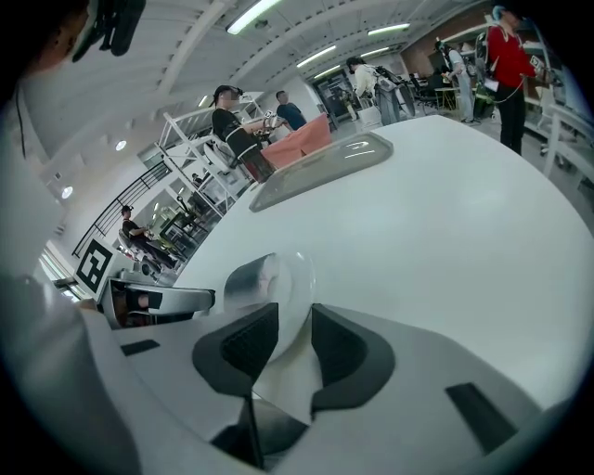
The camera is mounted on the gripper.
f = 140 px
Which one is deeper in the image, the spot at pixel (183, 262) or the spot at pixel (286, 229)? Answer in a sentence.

Of the spot at pixel (286, 229) and the spot at pixel (183, 262), the one with the larger depth is the spot at pixel (183, 262).

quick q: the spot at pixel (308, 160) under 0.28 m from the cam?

nope

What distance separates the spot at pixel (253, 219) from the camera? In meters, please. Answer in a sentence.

The spot at pixel (253, 219) appears at a camera distance of 0.327 m.

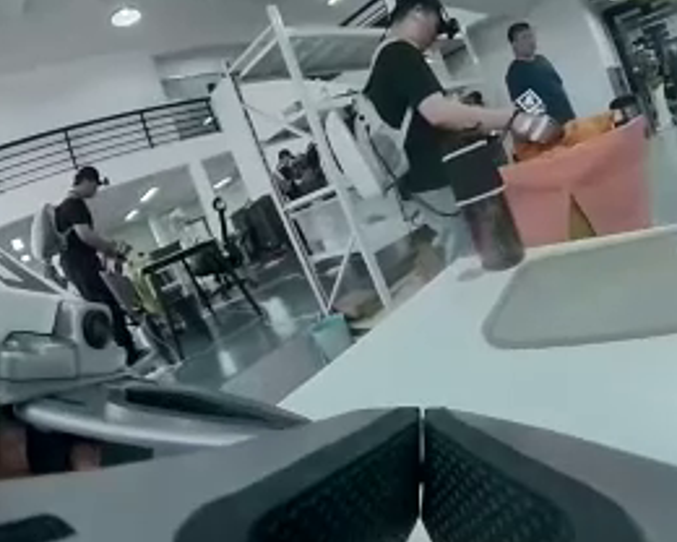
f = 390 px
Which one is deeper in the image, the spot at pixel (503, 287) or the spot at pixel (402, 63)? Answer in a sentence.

Of the spot at pixel (402, 63) and the spot at pixel (503, 287), the one with the larger depth is the spot at pixel (402, 63).

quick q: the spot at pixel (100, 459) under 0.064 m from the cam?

nope

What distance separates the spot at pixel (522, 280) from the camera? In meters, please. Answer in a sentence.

The spot at pixel (522, 280) appears at a camera distance of 0.564 m.

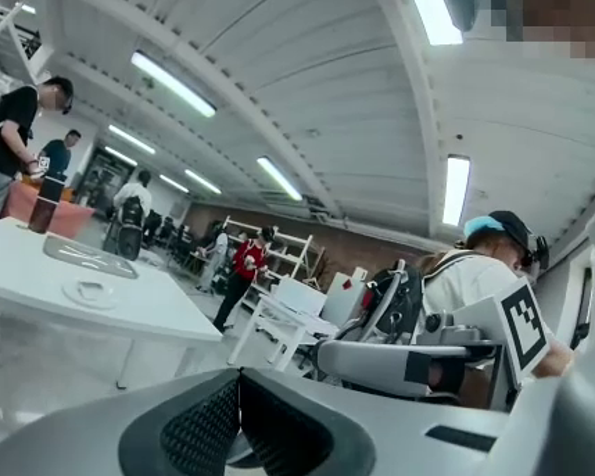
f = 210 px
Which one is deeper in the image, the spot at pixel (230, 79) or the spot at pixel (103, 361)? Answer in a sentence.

Of the spot at pixel (103, 361) and the spot at pixel (230, 79), the one with the larger depth is the spot at pixel (230, 79).

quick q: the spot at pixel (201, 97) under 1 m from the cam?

nope

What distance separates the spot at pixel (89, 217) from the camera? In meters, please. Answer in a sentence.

The spot at pixel (89, 217) appears at a camera distance of 1.058 m.

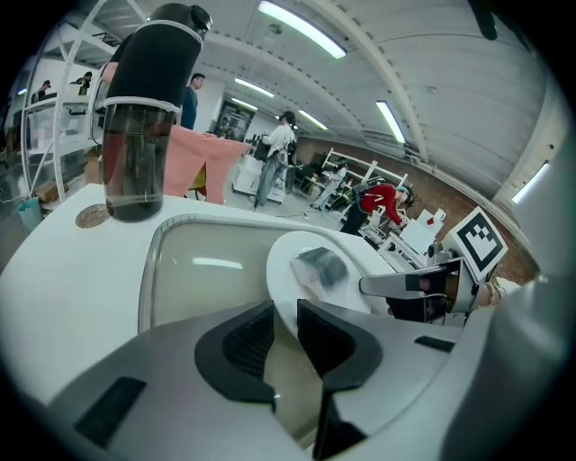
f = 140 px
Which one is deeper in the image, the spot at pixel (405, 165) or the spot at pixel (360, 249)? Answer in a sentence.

Of the spot at pixel (360, 249) and the spot at pixel (405, 165), the one with the larger depth is the spot at pixel (405, 165).

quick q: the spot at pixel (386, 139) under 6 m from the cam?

yep

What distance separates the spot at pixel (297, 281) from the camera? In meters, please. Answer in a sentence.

The spot at pixel (297, 281) appears at a camera distance of 0.134 m.

